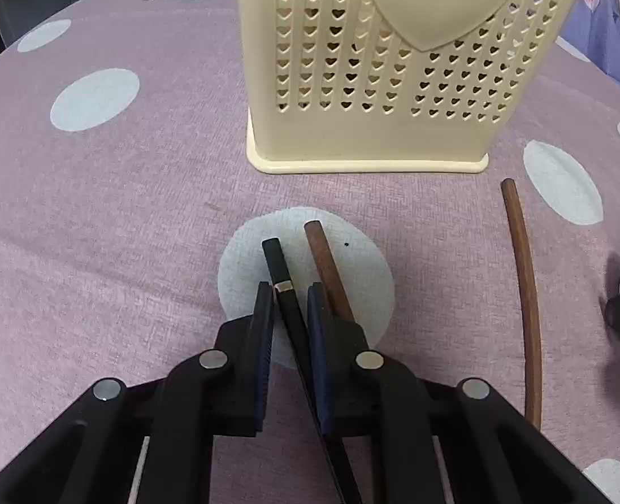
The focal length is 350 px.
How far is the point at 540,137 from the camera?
19.5 cm

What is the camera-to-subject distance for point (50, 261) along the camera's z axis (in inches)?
5.04

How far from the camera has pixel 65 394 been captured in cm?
10.3

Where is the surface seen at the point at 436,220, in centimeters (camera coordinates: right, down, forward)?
(6.0, -1.4, 15.5)

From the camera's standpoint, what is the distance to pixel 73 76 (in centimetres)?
19.5

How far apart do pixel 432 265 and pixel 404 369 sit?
7.6cm

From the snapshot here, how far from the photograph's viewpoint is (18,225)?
134 millimetres

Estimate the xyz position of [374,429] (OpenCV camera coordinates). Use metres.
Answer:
(0.014, 0.039, 0.068)

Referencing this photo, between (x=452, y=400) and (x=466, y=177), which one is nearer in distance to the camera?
(x=452, y=400)

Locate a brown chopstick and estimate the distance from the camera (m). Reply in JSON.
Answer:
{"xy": [327, 268], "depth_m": 0.137}

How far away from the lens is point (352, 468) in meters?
0.103

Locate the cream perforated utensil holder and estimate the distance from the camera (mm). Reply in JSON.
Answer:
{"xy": [403, 27], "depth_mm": 96}

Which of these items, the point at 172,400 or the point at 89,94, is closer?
the point at 172,400

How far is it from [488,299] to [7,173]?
271mm

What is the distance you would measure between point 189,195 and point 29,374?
0.112 metres

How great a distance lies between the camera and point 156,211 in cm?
14.6

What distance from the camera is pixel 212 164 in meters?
0.161

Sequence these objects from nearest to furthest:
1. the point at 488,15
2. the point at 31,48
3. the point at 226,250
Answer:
the point at 488,15 → the point at 226,250 → the point at 31,48

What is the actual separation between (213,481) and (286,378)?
0.047 m

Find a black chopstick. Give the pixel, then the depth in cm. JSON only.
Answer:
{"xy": [279, 265], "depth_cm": 13.6}
